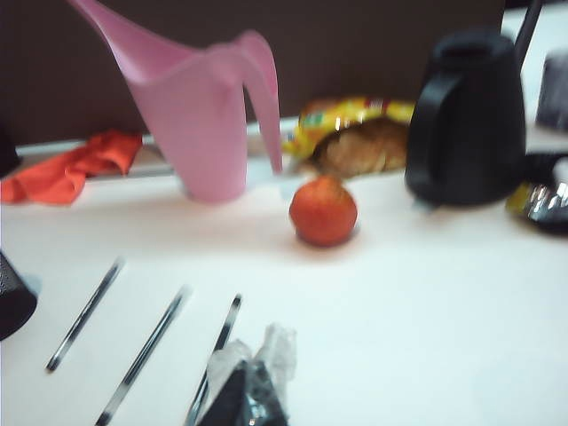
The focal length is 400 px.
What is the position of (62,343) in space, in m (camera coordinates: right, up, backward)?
(-0.221, -0.128, -0.395)

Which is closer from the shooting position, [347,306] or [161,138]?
[347,306]

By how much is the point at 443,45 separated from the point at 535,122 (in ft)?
0.904

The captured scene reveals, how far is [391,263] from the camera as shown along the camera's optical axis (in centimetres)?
41.4

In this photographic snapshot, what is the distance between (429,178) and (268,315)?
0.739 ft

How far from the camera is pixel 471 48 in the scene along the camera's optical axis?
0.429 metres

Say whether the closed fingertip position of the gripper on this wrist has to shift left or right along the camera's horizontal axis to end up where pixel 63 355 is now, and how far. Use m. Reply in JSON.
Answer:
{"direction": "left", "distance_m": 0.204}

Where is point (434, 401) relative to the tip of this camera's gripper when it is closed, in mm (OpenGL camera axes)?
(114, -100, -197)

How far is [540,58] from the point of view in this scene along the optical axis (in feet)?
2.677

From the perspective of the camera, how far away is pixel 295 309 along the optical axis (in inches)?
15.11

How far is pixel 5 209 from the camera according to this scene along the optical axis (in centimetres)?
65.1

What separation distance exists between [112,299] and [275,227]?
0.651ft

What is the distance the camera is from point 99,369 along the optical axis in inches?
14.30

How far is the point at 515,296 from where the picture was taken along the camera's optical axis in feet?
1.171

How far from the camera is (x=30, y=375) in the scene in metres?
0.369

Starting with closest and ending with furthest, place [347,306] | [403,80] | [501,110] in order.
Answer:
[347,306], [501,110], [403,80]

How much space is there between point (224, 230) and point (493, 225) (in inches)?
12.27

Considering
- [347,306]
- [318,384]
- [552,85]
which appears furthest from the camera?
[552,85]

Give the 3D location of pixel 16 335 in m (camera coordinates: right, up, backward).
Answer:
(-0.279, -0.127, -0.414)

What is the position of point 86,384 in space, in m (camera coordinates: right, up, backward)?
(-0.176, -0.150, -0.352)

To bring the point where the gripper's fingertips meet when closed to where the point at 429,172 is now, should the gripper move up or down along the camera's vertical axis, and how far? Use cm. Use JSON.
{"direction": "up", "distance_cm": 7.9}

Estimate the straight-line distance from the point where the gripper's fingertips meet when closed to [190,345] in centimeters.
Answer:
29.6

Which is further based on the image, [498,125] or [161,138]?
[161,138]

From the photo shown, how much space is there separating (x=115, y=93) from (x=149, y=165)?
148mm

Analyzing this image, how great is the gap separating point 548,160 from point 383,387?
1.124 feet

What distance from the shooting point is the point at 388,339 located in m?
0.341

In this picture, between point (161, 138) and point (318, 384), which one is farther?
point (161, 138)
